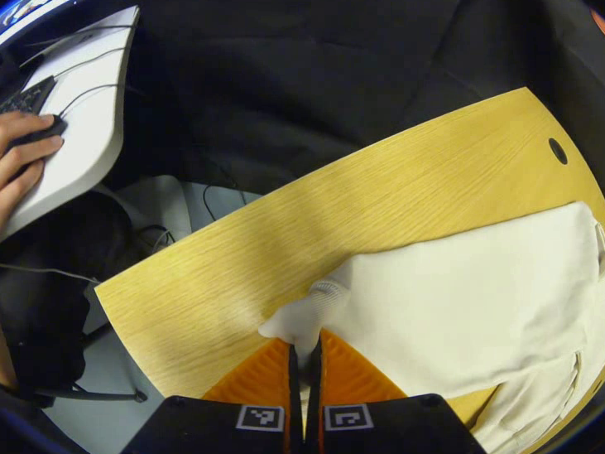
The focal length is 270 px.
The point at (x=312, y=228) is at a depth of 16.4 centimeters.
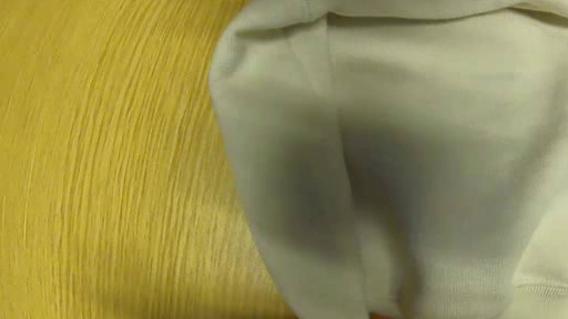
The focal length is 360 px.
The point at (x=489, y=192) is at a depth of 13.9 centimeters.
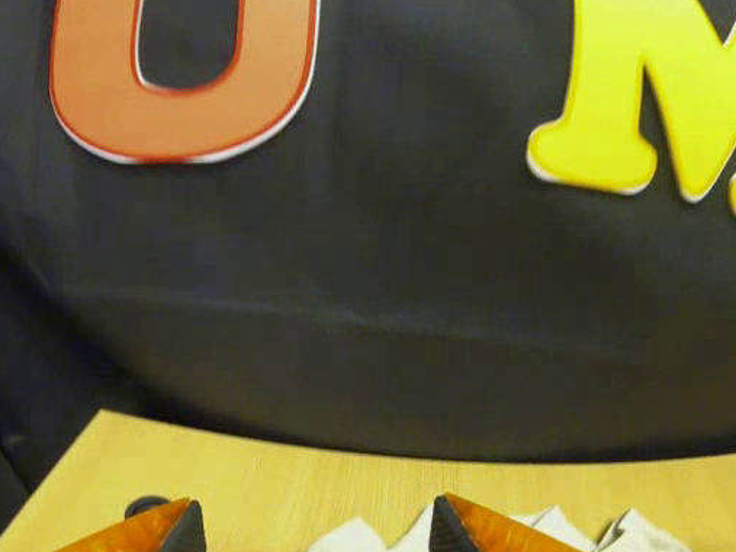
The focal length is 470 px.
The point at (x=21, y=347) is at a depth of 45.6 centimeters.
